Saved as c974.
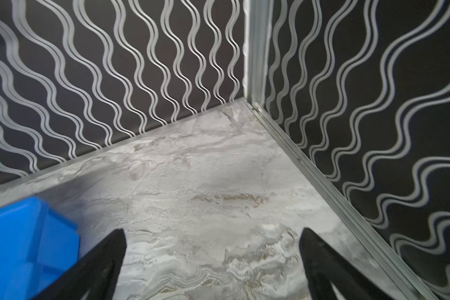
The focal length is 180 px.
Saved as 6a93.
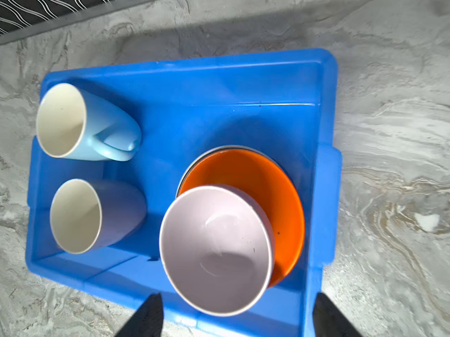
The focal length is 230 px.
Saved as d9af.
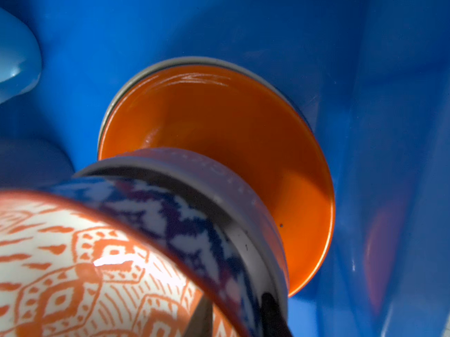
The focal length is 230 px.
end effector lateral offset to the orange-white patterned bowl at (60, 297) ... 8 centimetres to the left
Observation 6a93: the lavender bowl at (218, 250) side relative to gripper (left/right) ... left
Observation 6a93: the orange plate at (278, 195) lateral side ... right
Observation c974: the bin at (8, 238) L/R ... left
